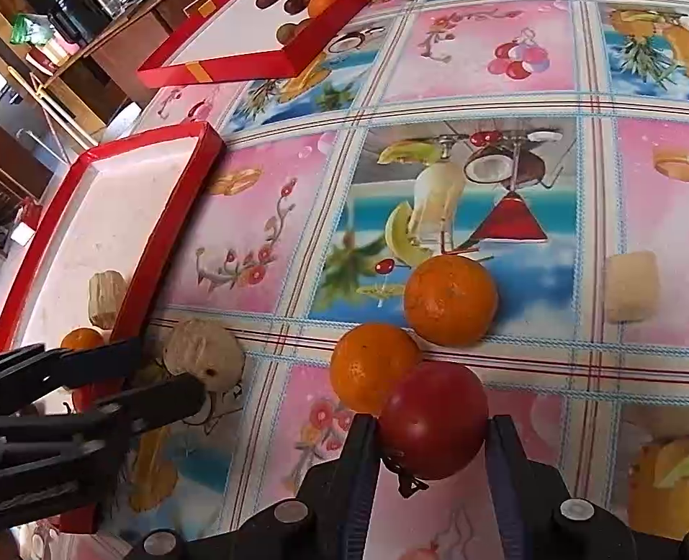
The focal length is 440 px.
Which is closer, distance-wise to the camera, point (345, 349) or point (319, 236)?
point (345, 349)

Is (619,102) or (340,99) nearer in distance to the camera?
(619,102)

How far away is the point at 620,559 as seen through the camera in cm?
5.2

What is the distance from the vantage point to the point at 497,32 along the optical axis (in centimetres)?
26.9

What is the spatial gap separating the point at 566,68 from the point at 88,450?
0.998ft

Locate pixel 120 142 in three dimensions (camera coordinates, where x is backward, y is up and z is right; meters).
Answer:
(-0.362, 0.127, -0.212)

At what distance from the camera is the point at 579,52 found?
0.746 ft

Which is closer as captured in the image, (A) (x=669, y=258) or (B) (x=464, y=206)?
(A) (x=669, y=258)

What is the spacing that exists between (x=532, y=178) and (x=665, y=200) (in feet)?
0.22

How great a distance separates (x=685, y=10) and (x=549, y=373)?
0.998ft

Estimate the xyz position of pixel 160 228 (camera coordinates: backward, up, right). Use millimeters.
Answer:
(-273, 35, -122)

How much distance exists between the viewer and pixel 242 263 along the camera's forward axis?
0.848 feet

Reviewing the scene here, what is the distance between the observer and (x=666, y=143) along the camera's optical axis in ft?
0.57

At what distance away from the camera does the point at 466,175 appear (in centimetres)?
21.6

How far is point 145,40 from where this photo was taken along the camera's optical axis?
127.6cm

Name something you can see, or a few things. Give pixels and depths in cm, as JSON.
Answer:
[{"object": "red fruit", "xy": [434, 420], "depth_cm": 10.4}]

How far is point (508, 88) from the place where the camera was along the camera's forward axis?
0.771 ft

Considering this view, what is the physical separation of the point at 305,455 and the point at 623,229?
17.3 cm
